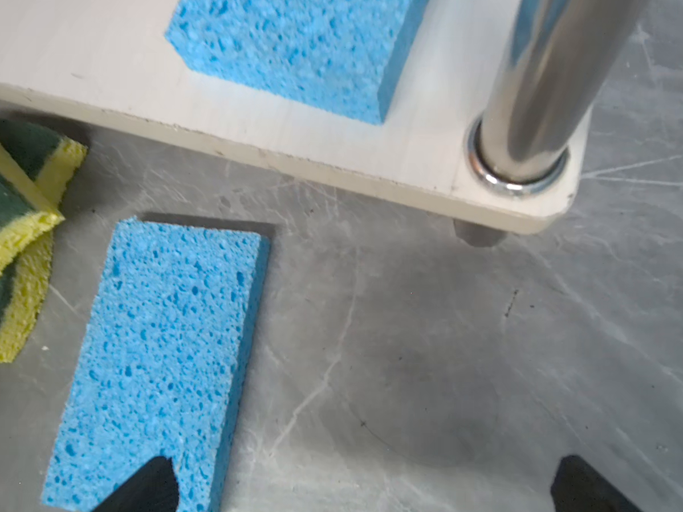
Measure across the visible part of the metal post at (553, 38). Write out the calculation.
Physical size ≈ 2.0 cm
Edges: (516, 19), (610, 67)
Size in pixels = √((610 - 516)² + (67 - 19)²) = 106 px
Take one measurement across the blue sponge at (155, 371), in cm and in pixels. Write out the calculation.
Physical size ≈ 7.7 cm
Edges: (79, 357), (241, 388)
Size in pixels = √((241 - 79)² + (388 - 357)²) = 165 px
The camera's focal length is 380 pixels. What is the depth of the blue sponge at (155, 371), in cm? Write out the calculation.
Distance from the camera = focal length × physical size / size in pixels = 380 × 7.7 / 165 = 17.7 cm
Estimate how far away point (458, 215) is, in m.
0.129
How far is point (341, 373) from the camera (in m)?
0.176
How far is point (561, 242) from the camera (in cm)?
17.8
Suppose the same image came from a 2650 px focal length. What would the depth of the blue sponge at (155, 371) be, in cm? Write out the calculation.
Distance from the camera = focal length × physical size / size in pixels = 2650 × 7.7 / 165 = 123.7 cm
